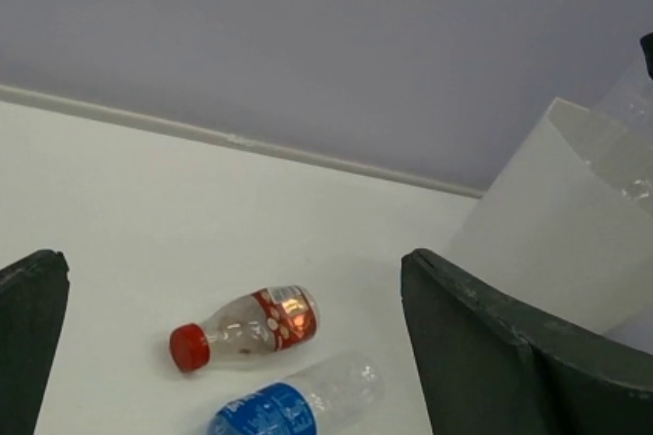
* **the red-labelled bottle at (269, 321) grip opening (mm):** 52
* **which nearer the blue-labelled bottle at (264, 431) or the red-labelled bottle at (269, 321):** blue-labelled bottle
